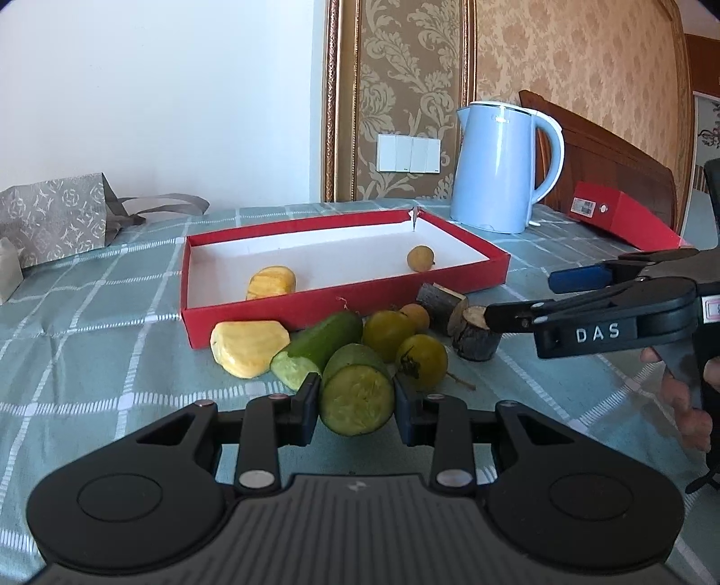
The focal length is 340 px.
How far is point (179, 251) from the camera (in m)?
0.401
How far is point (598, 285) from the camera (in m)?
0.190
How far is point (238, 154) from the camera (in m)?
0.697
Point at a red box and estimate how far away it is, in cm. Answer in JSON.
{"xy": [625, 220], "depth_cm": 54.6}
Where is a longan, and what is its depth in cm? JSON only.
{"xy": [419, 258], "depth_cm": 34.8}
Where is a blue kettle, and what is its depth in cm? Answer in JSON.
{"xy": [499, 168], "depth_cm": 50.9}
